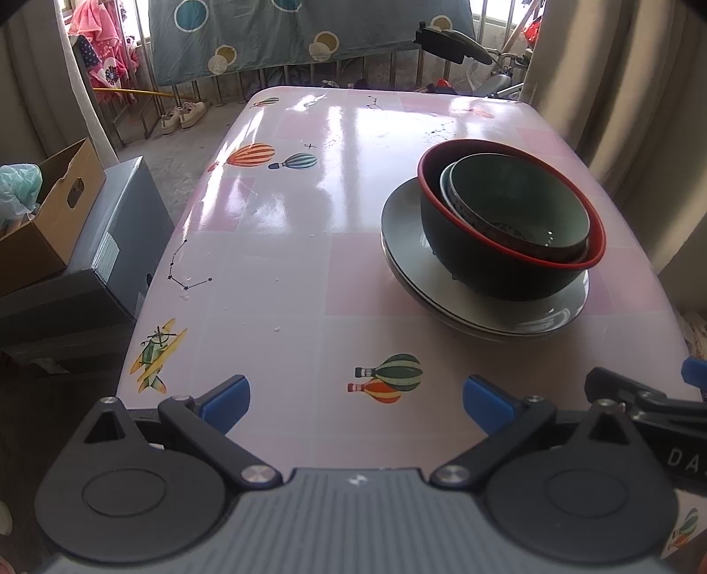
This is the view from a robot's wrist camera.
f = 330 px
What's the distance from my viewpoint to point (530,339)?
(A) 8.9 inches
(B) 13.8 inches
(A)
What's the z-distance of point (312,104) from the camera?
(A) 35.0 inches
(B) 19.8 inches
(C) 6.3 inches
(D) 11.2 inches
(B)
Point (560,258) is how far from the camera?
(A) 7.3 inches
(B) 2.6 inches
(C) 12.2 inches
(D) 4.4 inches
(A)
Please compute the straight-line distance between point (530,339) and point (560,258).
(A) 4.7 inches
(B) 1.6 inches
(C) 2.7 inches
(C)
Report the depth value at point (398,34).
(A) 98.2 inches
(B) 48.6 inches
(C) 24.0 inches
(D) 198.6 inches
(B)
How far does the camera sit from point (257,175)?
(A) 7.2 inches
(B) 15.0 inches
(B)
camera to point (193,158) distance pls
(A) 24.9 inches
(B) 50.6 inches
(B)
How far is point (487,367) from me, looking through this camera?
(A) 13.7 inches
(B) 9.7 inches
(B)
